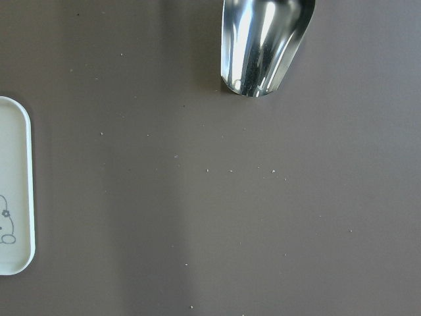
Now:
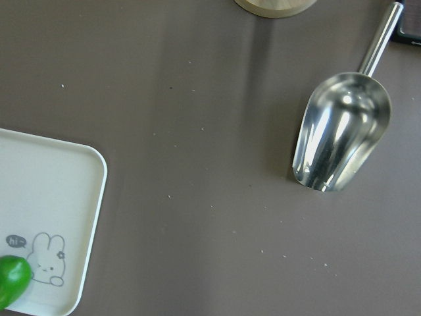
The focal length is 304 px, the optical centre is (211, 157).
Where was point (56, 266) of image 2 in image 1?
[4, 225]
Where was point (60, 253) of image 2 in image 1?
[5, 212]
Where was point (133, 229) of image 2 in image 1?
[72, 174]
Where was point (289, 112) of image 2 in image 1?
[212, 18]
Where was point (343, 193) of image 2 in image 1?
[281, 92]
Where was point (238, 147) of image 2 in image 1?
[164, 67]
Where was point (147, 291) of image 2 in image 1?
[101, 232]
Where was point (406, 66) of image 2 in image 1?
out of view
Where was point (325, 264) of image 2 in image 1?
[273, 171]
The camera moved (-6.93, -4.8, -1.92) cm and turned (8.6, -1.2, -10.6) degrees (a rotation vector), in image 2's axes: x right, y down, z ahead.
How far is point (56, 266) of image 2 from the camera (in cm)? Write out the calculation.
In image 1: (4, 225)
Lens distortion: small
With the camera's turn undone = (4, 225) rotated by (-8.6, 1.2, 10.6) degrees = (-7, 233)
Parallax in x = -7 - 56 = -63 px
Pixels from centre = -7 - 211 = -218 px
Depth = (focal length · move right - pixels from centre · move ahead) / parallax = (304 · (-6.93) - (-218) · (-1.92)) / (-63) = (-2106.72 - 418.56) / (-63) = -2525.28 / (-63) = 40.1 cm
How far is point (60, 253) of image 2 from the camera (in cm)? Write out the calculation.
In image 1: (5, 212)
Lens distortion: small
With the camera's turn undone = (5, 212) rotated by (-8.6, 1.2, 10.6) degrees = (-3, 220)
Parallax in x = -3 - 60 = -63 px
Pixels from centre = -3 - 211 = -214 px
Depth = (focal length · move right - pixels from centre · move ahead) / parallax = (304 · (-6.93) - (-214) · (-1.92)) / (-63) = (-2106.72 - 410.88) / (-63) = -2517.6 / (-63) = 40.0 cm
